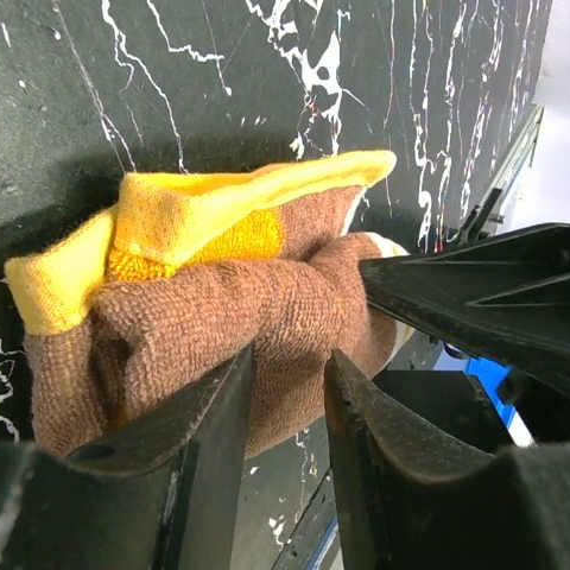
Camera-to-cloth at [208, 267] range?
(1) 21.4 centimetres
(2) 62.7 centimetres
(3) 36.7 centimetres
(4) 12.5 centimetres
(4) 12.5 centimetres
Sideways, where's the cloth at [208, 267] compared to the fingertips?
Left by 1.8 centimetres
